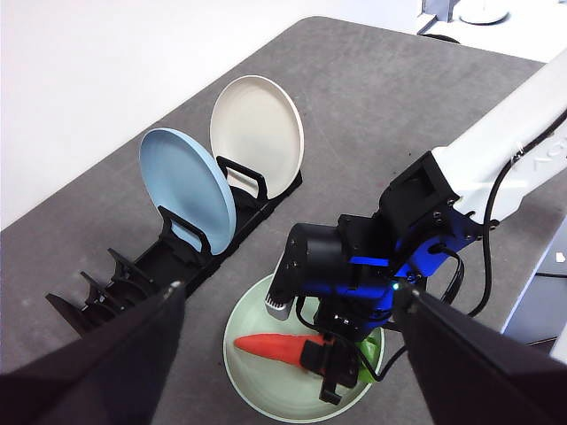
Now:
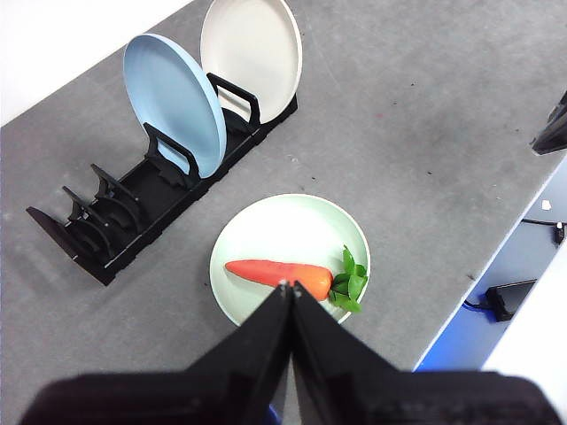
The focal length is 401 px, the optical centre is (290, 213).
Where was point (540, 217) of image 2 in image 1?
[555, 270]
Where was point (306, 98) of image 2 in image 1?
[310, 172]
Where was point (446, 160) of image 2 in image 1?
hidden
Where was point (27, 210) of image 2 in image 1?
[46, 297]
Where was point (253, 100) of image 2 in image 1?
[260, 179]
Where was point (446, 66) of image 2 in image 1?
[440, 135]
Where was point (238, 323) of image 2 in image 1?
[253, 404]
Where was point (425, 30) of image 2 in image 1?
[417, 103]
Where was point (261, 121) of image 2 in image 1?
[269, 197]
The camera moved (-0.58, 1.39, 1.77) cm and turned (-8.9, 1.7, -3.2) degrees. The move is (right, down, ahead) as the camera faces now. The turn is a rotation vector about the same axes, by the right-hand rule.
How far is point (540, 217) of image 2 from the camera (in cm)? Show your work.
Match in image 1: (555, 270)
Lens distortion: small
Without the rotation = (555, 270) rotated by (8.9, -1.7, 3.2) degrees = (533, 221)
Disparity in x = 533 - 540 = -7 px, too small to triangulate
Depth by eye ≈ 139.5 cm
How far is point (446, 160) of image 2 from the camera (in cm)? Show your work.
Match in image 1: hidden, so can't triangulate
Depth by eye ≈ 58.9 cm
